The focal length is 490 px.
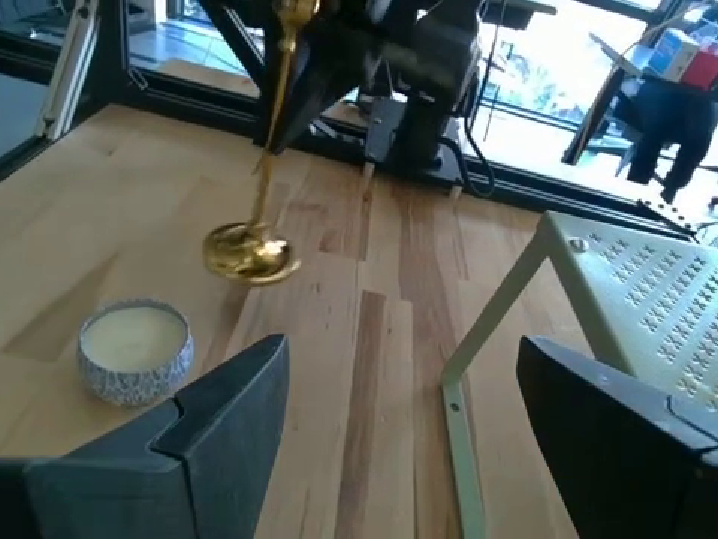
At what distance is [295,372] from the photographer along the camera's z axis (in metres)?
0.328

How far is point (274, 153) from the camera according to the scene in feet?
0.963

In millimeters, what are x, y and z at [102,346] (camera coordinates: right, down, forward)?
(-144, 43, 274)

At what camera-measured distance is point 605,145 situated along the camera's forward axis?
2834 millimetres

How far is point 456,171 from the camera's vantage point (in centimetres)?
57.5

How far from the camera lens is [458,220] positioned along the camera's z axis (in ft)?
1.750

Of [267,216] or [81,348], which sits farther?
[267,216]

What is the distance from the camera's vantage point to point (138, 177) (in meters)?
0.456

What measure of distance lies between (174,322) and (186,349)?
21 millimetres

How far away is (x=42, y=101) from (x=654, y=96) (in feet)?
8.244

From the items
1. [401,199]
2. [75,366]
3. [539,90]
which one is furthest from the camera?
[539,90]

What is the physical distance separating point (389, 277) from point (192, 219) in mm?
181

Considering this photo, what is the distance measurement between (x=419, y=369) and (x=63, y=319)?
24.4cm

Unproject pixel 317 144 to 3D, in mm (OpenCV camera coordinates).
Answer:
(-48, -146, 567)

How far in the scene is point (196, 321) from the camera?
0.341 metres

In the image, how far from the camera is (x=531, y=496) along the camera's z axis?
297 mm

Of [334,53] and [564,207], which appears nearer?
[334,53]

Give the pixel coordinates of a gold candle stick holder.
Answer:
(253, 249)
